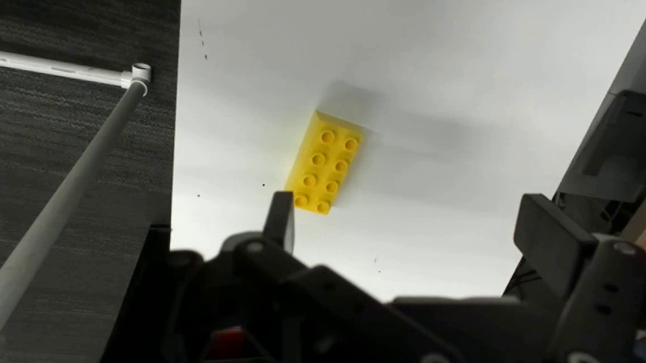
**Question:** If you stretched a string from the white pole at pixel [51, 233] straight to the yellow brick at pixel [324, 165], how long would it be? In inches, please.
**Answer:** 18.0in

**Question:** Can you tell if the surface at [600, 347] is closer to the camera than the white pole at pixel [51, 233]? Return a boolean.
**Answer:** True

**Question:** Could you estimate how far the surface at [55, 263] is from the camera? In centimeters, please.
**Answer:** 126.3cm

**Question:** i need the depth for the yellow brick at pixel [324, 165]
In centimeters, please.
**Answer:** 27.0cm

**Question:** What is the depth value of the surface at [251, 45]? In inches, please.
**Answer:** 9.7in

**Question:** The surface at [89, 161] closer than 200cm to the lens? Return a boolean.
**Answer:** True

